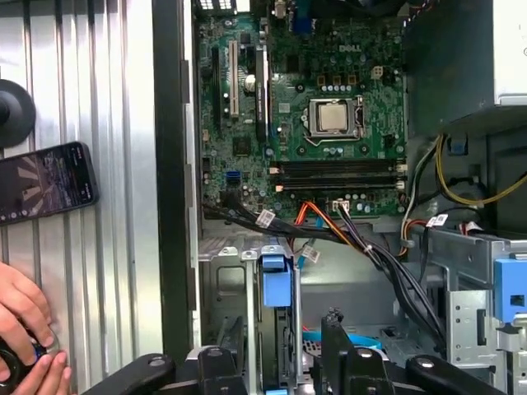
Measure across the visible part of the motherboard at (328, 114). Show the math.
Real size ~ 24.4 cm
Opposite edges: (200, 117), (404, 113)
Size in pixels = sqrt((404 - 200)**2 + (117 - 113)**2) = 204 px
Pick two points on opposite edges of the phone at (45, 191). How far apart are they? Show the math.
Real size ~ 7.9 cm
Opposite edges: (35, 152), (51, 215)
Size in pixels = sqrt((51 - 35)**2 + (215 - 152)**2) = 65 px
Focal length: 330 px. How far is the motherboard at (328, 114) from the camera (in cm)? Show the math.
Distance from the camera = focal length * real size / size in pixels = 330 * 24.4 / 204 = 39.5 cm
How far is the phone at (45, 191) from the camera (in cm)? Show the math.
Distance from the camera = focal length * real size / size in pixels = 330 * 7.9 / 65 = 40.1 cm
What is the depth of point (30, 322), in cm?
37.8
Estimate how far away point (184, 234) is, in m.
0.232
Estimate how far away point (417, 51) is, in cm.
37.0
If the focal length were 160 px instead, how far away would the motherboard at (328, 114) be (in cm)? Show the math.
Distance from the camera = focal length * real size / size in pixels = 160 * 24.4 / 204 = 19.1 cm
